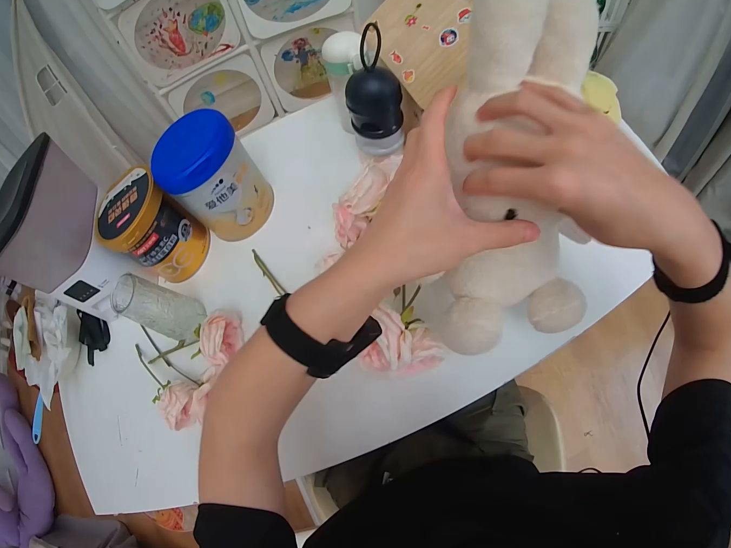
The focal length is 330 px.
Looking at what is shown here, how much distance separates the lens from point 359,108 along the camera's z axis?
1.320 feet

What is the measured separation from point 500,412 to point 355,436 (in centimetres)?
29.2

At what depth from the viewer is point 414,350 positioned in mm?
361

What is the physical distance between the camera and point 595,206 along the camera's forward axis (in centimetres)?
15.2

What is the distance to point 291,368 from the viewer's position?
0.722 ft

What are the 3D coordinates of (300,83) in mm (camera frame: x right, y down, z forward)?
(-350, -955, 1461)

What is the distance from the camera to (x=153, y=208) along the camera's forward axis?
1.228ft

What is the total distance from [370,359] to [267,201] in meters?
0.30

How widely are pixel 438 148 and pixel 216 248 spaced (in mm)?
439

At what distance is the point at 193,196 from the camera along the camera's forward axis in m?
0.38

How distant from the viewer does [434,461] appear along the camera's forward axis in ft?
1.51

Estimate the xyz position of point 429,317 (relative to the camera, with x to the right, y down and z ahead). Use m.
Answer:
(0.078, 0.054, 0.400)

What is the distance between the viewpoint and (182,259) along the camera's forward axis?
1.544 ft

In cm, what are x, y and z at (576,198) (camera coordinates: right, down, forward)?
(11.6, -4.2, 15.5)

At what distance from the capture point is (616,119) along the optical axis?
34.4cm

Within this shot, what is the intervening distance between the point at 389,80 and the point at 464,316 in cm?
30.3

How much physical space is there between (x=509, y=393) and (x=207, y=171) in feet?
2.01

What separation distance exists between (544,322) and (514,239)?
15.1 centimetres
